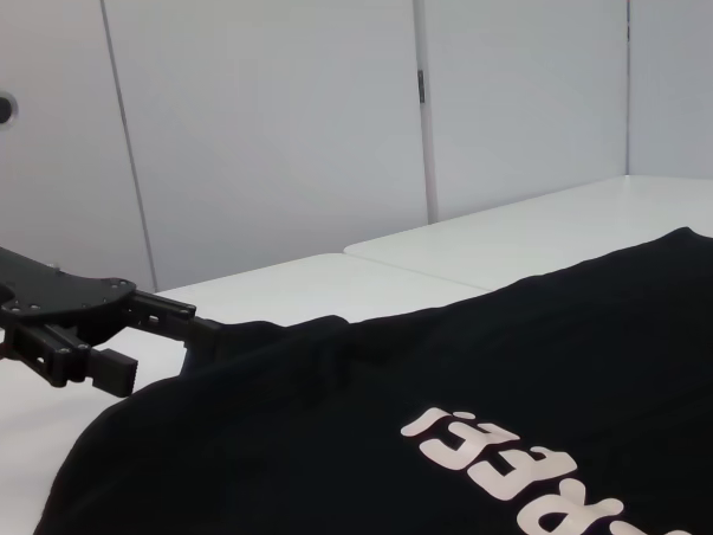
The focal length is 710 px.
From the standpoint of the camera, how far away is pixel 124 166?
839mm

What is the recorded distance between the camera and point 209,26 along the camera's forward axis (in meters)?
0.857

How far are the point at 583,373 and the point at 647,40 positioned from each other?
0.850 m

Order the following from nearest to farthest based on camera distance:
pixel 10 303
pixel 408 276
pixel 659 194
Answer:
pixel 10 303 → pixel 408 276 → pixel 659 194

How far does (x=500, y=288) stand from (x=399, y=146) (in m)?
0.386

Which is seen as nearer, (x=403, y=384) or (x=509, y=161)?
(x=403, y=384)

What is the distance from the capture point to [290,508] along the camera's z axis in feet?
1.187

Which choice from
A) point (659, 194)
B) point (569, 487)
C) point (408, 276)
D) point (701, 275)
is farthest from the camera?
point (659, 194)

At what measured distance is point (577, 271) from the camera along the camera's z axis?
717 mm

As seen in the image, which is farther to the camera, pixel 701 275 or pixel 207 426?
pixel 701 275

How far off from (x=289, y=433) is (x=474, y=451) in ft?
0.373

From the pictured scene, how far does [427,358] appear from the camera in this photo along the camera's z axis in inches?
20.99

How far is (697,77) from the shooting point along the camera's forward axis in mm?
1090

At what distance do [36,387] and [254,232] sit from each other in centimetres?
39.6

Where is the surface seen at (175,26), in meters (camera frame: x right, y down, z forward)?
(-0.208, -0.278, 0.838)

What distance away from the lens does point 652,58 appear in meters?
1.146

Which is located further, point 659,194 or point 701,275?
point 659,194

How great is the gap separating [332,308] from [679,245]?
38.1cm

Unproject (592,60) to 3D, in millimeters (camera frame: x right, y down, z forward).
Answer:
(380, -332, 1154)

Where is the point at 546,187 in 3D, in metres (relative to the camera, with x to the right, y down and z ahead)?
(0.310, -0.130, 1.163)

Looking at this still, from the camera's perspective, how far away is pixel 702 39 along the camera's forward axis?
106.8cm

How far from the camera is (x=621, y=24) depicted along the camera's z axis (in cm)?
116.5

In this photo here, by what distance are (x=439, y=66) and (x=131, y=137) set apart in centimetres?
44.0
